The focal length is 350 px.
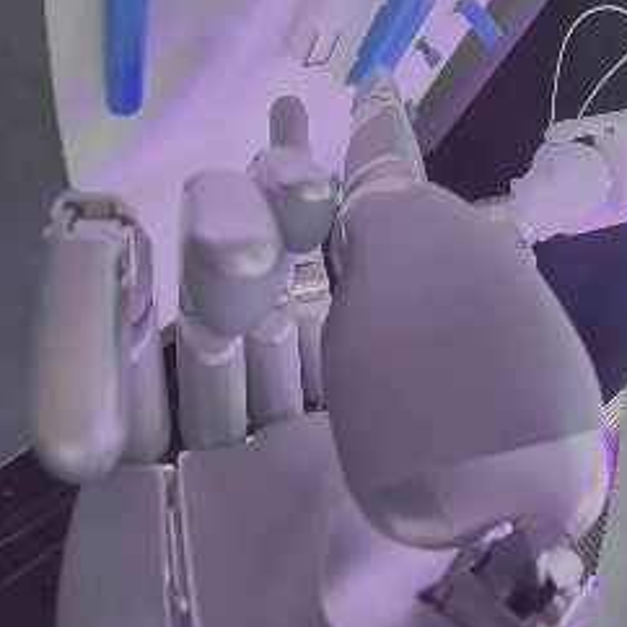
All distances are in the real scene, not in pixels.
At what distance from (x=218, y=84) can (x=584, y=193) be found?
0.37 m

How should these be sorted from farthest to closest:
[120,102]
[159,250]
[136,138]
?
[159,250] → [136,138] → [120,102]

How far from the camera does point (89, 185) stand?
13.4 cm

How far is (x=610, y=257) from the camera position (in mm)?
818

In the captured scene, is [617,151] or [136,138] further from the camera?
[617,151]

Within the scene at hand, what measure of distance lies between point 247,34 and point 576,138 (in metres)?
0.36

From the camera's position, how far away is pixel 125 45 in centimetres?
8.1

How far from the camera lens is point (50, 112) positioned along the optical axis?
9.7 cm

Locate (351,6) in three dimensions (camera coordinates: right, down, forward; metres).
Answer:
(0.016, -0.120, 0.142)

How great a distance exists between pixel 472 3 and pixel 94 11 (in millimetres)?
265

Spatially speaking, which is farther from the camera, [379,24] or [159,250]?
[159,250]

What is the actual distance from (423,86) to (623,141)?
242 millimetres

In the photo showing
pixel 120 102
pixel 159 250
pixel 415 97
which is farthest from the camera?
pixel 415 97

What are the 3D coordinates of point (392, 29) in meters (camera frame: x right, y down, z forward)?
(0.040, -0.118, 0.153)

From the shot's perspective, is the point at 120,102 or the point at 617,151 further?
the point at 617,151

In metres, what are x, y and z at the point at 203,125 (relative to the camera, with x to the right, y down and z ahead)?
(-0.057, -0.072, 0.160)

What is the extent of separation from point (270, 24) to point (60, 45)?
9.1 cm

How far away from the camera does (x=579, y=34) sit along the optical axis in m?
0.48

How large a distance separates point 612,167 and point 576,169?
49mm

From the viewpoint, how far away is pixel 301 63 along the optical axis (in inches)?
6.60

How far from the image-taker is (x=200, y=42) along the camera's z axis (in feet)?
0.38

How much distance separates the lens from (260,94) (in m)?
0.17

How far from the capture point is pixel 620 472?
1515 mm
